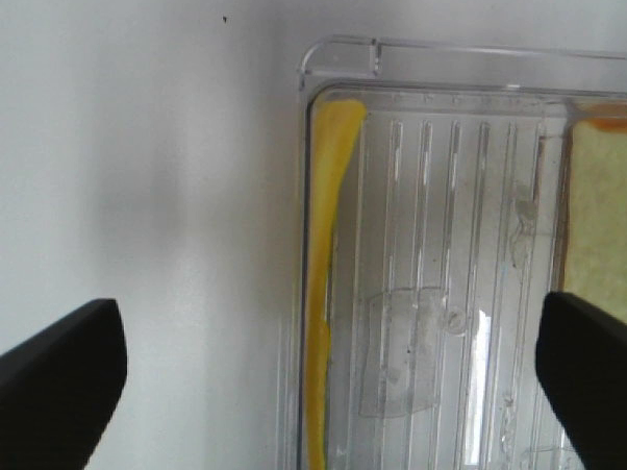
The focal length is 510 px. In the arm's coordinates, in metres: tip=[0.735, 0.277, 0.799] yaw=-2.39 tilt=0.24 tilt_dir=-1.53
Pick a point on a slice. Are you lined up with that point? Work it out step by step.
Slice: pixel (617, 203)
Spot straight below the gripper: (298, 249)
Error right in the image: about 0.102 m
Error up in the image: about 0.023 m
Image right, in the arm's axes = (cos(yaw), sin(yaw)) = (cos(-2.39), sin(-2.39)) = (-0.731, -0.683)
Image up, in the arm's axes = (-sin(yaw), cos(yaw)) = (0.683, -0.731)
Move = error right * image right + error up * image up = 0.102 * (-0.731, -0.683) + 0.023 * (0.683, -0.731) = (-0.059, -0.086) m
Goal = tip + move = (0.735, 0.277) + (-0.059, -0.086) = (0.676, 0.191) m
Length of the move = sqrt((-0.059)^2 + (-0.086)^2) = 0.104 m
Lined up (within 0.02 m)? 0.104 >= 0.02, so no
